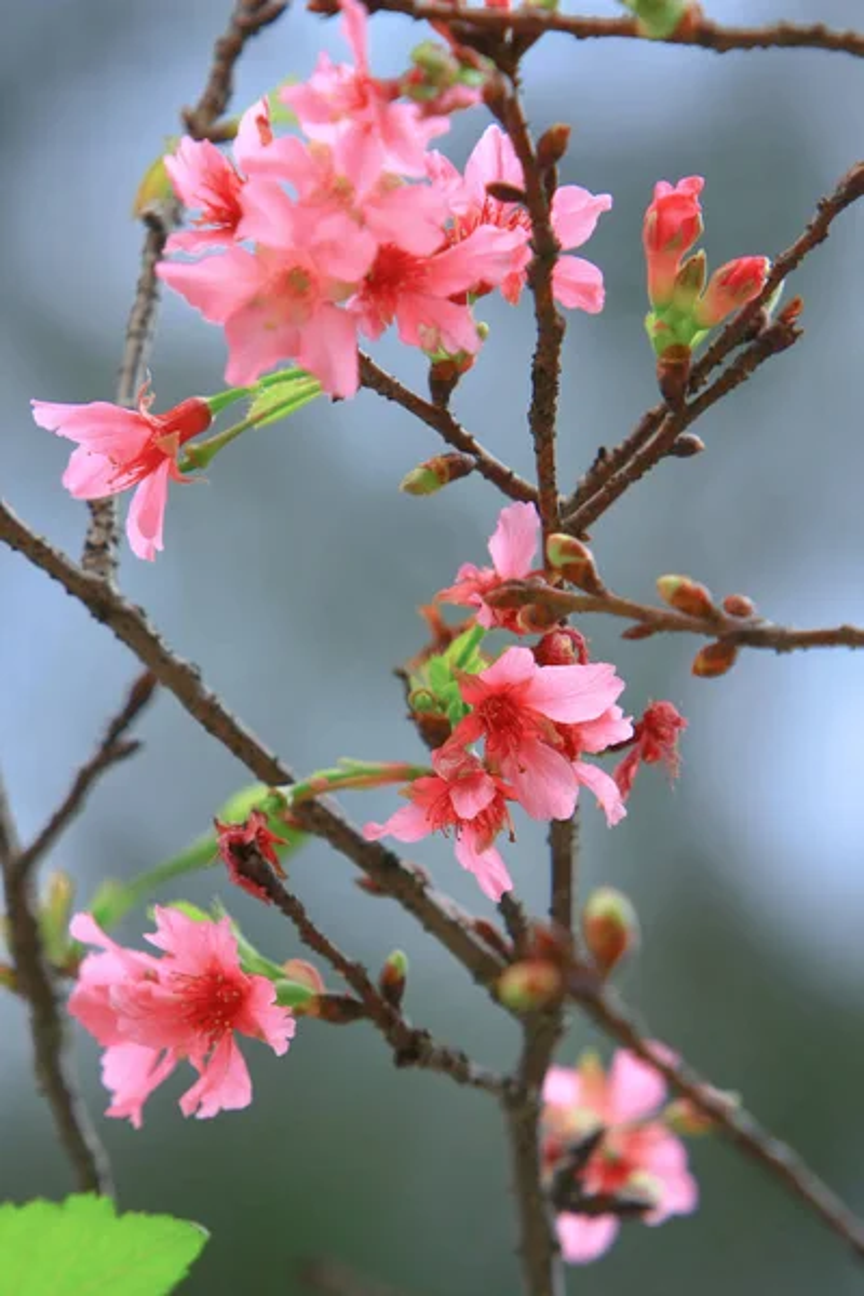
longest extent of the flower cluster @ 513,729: 5 cm
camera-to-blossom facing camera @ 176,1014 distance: 29 cm
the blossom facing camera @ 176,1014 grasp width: 3 cm
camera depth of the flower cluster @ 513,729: 27 cm
